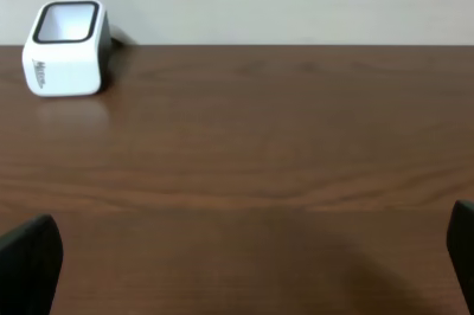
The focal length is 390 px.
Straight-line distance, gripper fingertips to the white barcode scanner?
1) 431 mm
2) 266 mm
1)
